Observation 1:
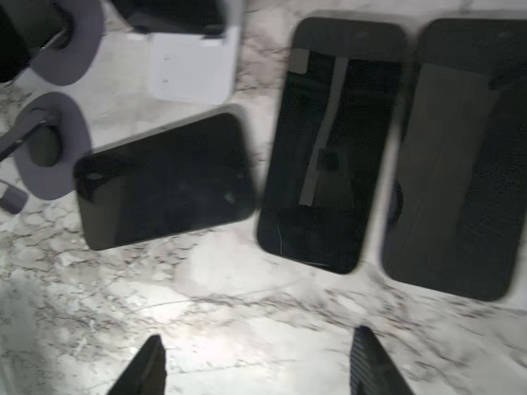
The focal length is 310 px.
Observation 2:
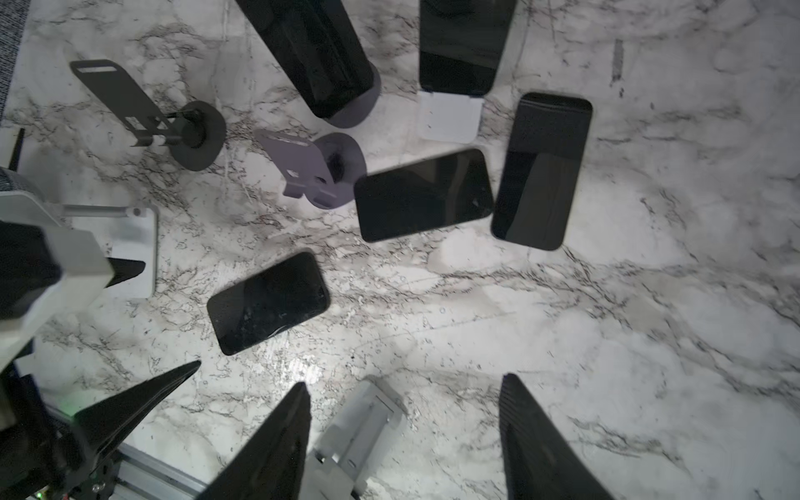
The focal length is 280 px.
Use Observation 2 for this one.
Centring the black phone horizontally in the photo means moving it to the right.
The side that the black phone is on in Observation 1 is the right.
